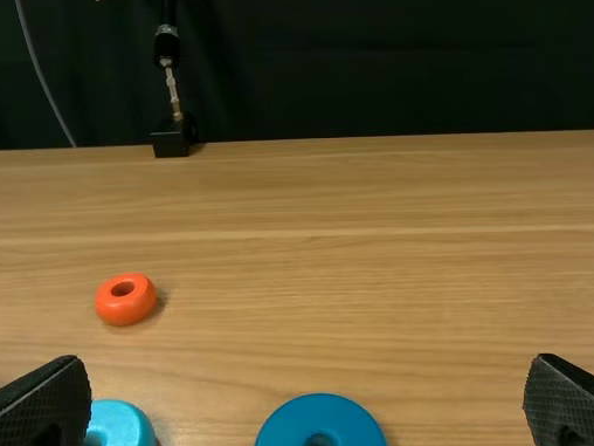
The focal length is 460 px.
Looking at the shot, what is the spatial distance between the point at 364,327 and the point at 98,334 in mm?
190

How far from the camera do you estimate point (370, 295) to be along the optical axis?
342 millimetres

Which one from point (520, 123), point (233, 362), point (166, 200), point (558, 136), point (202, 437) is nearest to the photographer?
point (202, 437)

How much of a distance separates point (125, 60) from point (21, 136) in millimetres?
248

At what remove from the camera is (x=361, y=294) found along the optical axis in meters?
0.344

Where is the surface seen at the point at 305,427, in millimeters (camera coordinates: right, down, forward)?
(5, 104, 231)

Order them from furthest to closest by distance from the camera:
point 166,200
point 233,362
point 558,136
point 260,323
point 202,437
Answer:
point 558,136 → point 166,200 → point 260,323 → point 233,362 → point 202,437

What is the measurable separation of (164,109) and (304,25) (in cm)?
25.5

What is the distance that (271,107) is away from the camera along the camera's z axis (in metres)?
0.711

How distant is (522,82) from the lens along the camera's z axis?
2.098ft

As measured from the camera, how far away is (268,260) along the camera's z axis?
390 mm

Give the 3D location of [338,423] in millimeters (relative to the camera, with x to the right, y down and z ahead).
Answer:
(21, 102, 232)

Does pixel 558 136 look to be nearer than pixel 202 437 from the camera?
No

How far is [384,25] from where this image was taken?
0.626 m

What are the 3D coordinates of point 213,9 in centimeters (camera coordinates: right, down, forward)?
(-12.0, -30.6, 64.6)

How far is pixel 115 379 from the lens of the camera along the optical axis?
0.962ft

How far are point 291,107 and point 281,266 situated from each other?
0.390 meters

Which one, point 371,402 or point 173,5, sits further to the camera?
point 173,5

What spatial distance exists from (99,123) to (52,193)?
0.829 ft

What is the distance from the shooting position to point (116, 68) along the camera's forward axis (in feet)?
2.263

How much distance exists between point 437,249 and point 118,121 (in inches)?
22.53

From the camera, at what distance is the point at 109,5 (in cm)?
64.2

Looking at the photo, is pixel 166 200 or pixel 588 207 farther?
pixel 166 200
